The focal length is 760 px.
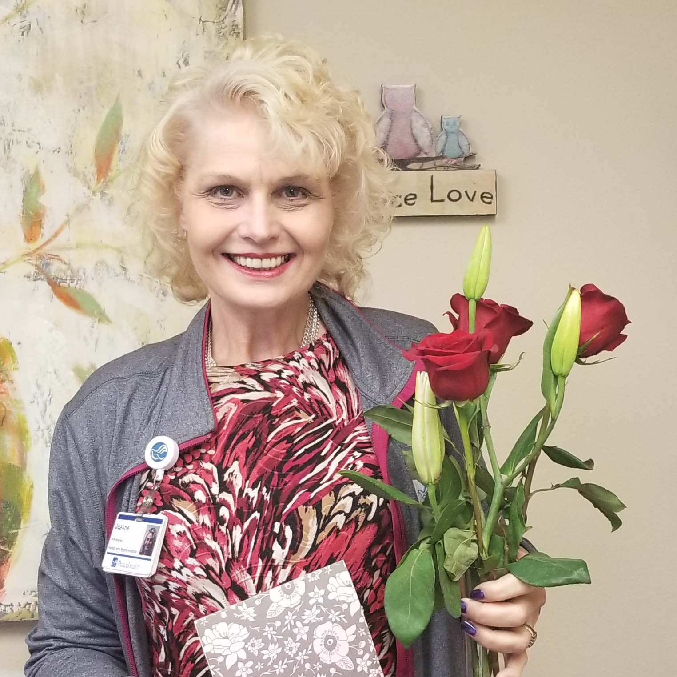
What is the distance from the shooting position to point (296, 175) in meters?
0.99

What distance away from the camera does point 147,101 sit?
5.34 ft

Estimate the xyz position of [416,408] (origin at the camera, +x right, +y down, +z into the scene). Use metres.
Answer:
(0.07, 0.07, 0.71)

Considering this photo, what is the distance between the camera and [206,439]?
1025mm

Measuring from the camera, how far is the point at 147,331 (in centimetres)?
166

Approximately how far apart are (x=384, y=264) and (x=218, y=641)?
99 cm

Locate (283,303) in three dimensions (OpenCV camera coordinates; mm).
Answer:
(-73, -47, 1005)

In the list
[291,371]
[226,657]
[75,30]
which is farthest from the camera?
[75,30]

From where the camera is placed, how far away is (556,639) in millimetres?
1740

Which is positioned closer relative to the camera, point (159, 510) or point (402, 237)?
point (159, 510)

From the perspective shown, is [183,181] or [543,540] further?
[543,540]

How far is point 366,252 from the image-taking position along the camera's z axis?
64.9 inches

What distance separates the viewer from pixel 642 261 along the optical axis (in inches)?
67.2

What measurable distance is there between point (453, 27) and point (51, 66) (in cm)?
87

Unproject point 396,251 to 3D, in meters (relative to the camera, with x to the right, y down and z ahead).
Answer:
(0.13, -0.20, 1.72)

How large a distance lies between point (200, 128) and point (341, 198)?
0.76 ft

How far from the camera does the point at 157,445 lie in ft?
3.36

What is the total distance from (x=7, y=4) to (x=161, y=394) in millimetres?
1033

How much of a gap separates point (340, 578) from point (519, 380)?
879 mm

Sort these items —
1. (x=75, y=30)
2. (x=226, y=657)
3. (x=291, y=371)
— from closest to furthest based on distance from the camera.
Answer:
1. (x=226, y=657)
2. (x=291, y=371)
3. (x=75, y=30)

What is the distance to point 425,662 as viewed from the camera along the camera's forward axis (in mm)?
1035

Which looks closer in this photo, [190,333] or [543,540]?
[190,333]

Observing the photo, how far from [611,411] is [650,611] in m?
0.47
